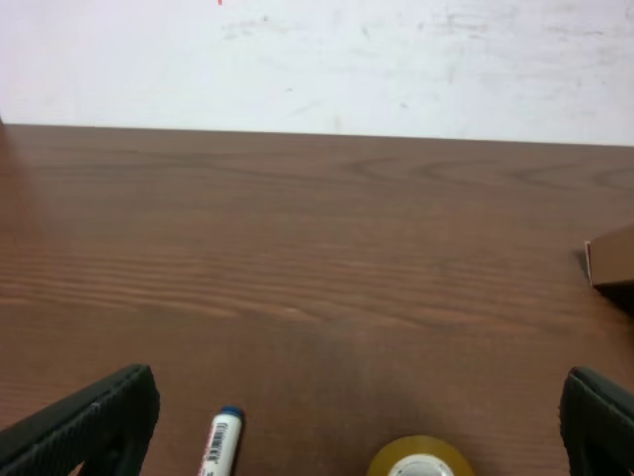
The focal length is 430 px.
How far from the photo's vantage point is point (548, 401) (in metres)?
0.249

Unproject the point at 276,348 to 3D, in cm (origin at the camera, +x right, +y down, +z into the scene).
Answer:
(-2.7, 7.5, 29.6)

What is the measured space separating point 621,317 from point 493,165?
247 mm

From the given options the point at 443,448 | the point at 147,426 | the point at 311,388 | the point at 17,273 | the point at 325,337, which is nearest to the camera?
the point at 147,426

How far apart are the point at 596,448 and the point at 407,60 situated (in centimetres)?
48.9

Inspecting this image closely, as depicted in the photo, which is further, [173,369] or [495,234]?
[495,234]

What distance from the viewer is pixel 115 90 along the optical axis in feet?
1.939

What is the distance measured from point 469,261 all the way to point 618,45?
32.3 cm

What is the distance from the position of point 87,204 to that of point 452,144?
1.423ft

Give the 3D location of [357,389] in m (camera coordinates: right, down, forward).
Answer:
(0.025, 0.094, 0.265)

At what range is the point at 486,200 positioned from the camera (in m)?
0.438

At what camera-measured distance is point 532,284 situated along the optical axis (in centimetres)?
33.2

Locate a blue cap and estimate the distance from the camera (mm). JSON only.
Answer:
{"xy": [230, 411], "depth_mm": 243}

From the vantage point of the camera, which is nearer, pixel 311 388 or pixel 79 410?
pixel 79 410

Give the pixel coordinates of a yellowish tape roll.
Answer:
[422,459]

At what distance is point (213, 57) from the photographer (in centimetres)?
54.1

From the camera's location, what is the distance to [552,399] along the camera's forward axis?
250 mm

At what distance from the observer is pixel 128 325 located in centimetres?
32.1

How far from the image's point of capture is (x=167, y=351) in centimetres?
30.0
